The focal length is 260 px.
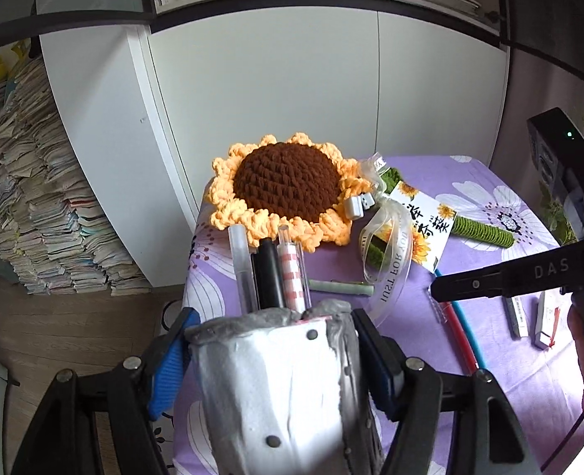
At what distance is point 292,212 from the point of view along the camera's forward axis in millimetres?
274

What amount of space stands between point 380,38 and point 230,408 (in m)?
0.696

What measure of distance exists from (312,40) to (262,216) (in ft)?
1.517

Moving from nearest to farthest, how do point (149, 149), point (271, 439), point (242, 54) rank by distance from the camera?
point (271, 439)
point (242, 54)
point (149, 149)

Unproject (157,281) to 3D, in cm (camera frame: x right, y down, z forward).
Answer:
(-46.5, 15.1, 79.2)

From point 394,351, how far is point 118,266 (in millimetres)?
994

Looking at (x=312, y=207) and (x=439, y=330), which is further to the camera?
(x=312, y=207)

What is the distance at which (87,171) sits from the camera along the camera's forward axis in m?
0.478

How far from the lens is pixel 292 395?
2.62 inches

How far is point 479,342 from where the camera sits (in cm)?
18.9

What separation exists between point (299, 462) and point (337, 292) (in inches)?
7.75

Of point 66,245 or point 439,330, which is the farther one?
point 66,245

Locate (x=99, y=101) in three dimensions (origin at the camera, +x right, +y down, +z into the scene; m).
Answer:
(-0.412, -0.303, 0.377)

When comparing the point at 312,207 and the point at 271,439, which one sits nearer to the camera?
the point at 271,439

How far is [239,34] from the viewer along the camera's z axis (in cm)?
41.1

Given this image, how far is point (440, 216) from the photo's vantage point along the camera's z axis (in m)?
0.280

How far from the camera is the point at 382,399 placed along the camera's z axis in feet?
0.225

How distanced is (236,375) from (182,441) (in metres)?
0.159

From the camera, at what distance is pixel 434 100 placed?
1.875ft

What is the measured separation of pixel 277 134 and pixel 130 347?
0.843 meters

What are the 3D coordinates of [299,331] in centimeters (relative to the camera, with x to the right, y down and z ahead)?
(0.3, 2.9, 7.5)

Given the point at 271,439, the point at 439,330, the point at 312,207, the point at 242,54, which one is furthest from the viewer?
the point at 242,54

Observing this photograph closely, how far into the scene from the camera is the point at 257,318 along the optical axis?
0.078m
